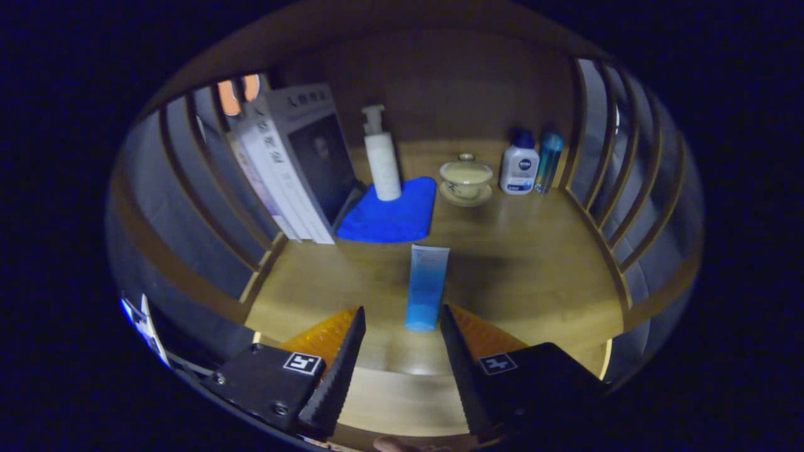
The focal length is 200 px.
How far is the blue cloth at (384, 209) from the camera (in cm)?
31.9
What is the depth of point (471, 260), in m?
0.244
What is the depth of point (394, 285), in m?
0.231
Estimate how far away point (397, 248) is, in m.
0.276
